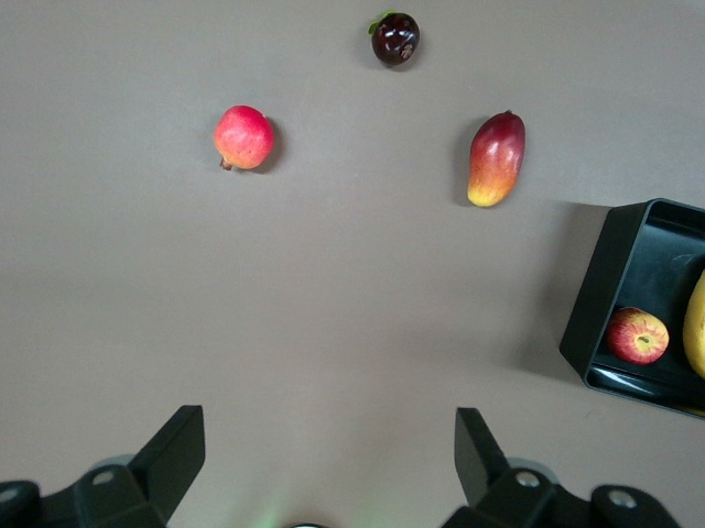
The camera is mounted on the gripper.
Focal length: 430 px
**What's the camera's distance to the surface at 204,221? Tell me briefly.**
Maybe 0.627 m.

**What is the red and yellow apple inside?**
A black tray

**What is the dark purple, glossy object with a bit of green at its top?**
A small eggplant, or something like one

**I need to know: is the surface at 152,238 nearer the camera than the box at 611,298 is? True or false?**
false

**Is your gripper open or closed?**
My gripper is open, with its two fingers well apart.

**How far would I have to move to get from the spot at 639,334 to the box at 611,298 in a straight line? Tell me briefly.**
Straight line: 0.083 m.

